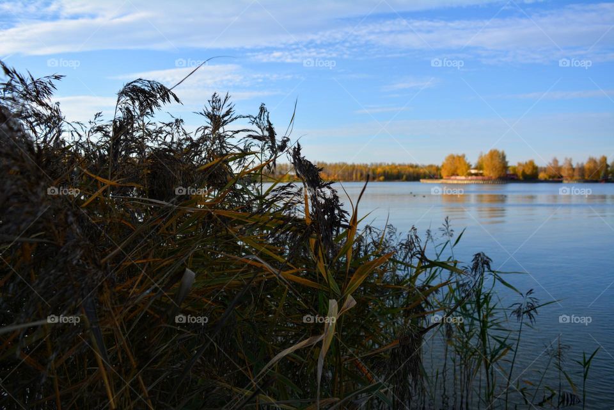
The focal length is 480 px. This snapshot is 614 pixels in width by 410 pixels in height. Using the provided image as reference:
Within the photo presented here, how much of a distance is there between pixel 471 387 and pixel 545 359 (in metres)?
1.48

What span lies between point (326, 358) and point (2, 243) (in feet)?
4.46

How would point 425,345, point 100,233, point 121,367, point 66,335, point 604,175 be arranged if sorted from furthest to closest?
1. point 604,175
2. point 425,345
3. point 100,233
4. point 121,367
5. point 66,335

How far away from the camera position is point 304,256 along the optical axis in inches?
87.4

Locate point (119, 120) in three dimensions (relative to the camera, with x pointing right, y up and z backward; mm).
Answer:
(-945, 423, -2391)

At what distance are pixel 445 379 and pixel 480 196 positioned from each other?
1293 inches

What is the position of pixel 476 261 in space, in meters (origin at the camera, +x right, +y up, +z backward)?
(1.61, -0.53, -4.50)

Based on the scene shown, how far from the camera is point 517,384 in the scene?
204 inches

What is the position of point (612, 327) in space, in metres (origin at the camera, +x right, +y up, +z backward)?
(4.51, -1.80, -7.01)

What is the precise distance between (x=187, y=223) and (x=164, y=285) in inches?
21.5

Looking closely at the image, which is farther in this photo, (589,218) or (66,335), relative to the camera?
(589,218)

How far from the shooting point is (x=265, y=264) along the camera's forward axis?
160cm

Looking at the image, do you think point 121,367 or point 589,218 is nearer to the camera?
point 121,367

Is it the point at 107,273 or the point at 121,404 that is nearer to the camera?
the point at 107,273

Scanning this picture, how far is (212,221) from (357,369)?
1.10 m

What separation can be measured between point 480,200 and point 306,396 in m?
32.1

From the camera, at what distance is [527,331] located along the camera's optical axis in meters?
6.77

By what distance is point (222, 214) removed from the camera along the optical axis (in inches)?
81.4

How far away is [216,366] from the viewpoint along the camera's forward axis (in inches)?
77.9

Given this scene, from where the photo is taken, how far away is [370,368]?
241 centimetres

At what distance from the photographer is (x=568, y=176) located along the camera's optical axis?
55.8m

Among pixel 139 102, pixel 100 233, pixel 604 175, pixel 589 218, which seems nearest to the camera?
pixel 100 233

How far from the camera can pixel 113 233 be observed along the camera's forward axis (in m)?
2.02
